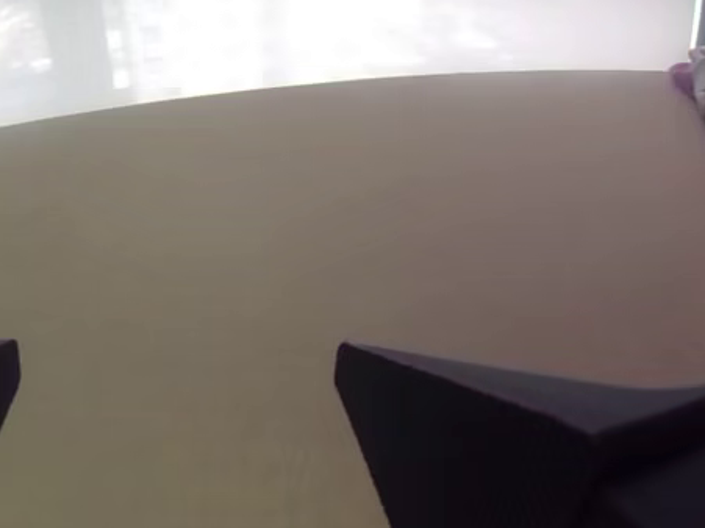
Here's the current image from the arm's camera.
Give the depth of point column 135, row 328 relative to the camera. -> 27.1 centimetres
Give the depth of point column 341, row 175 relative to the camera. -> 41.6 centimetres
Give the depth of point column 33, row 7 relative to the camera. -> 55.7 centimetres
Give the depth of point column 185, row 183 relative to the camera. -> 39.2 centimetres
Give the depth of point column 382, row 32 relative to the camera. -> 75.4 centimetres
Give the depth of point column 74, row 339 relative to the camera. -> 25.7 centimetres
